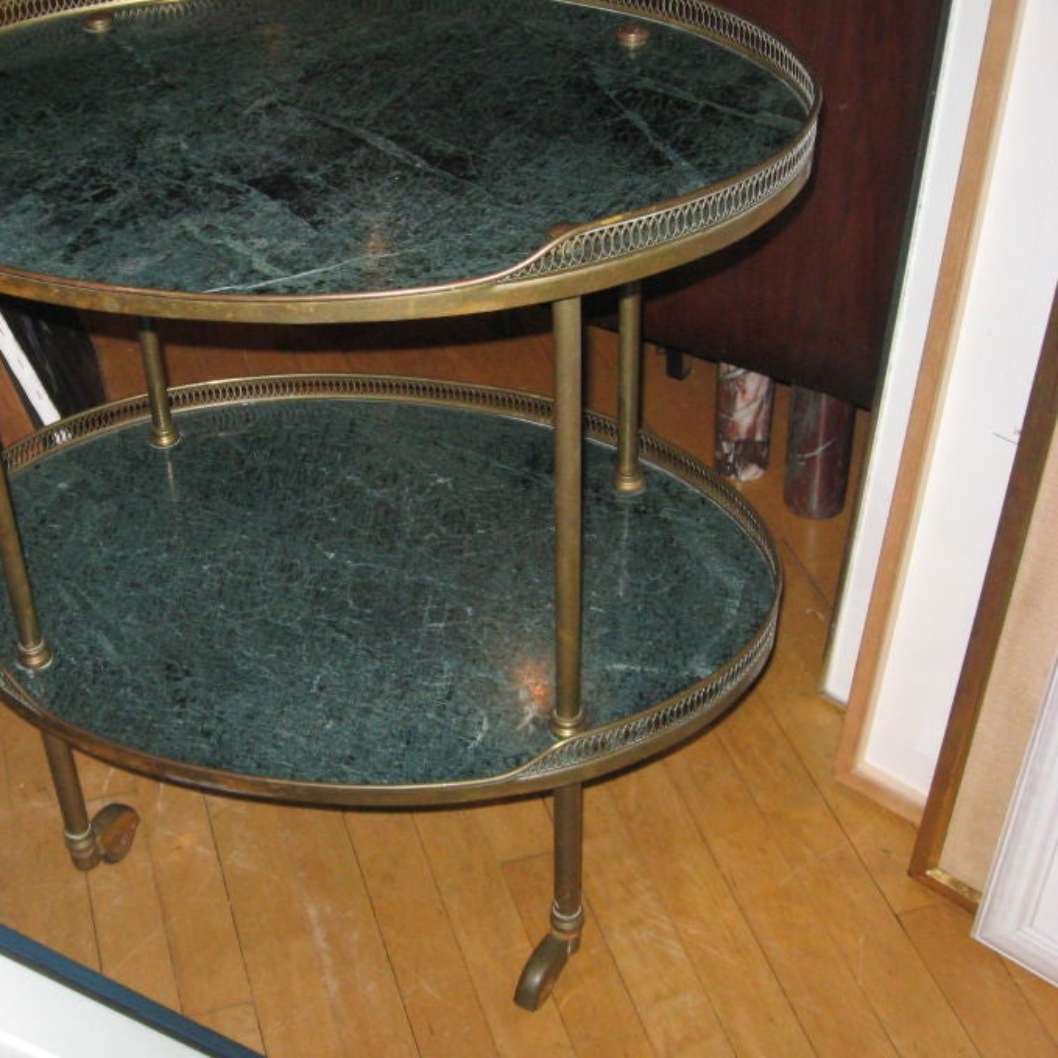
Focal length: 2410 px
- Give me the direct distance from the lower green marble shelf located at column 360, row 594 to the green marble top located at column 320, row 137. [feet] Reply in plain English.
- About 1.4ft, straight-line.
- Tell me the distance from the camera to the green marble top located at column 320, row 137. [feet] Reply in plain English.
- Roughly 5.4ft from the viewpoint.
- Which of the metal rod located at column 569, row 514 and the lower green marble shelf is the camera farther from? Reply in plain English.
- The farther one is the lower green marble shelf.
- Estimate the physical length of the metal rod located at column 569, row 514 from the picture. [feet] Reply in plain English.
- It's about 0.9ft long.
